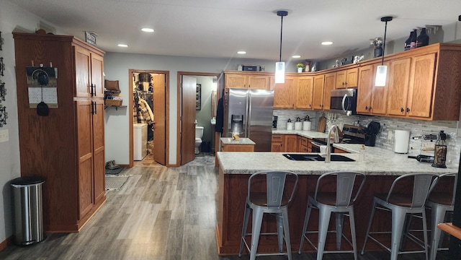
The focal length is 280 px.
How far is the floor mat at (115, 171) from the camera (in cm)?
549.6
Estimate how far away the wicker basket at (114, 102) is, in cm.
546.9
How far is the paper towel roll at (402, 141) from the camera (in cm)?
356.4
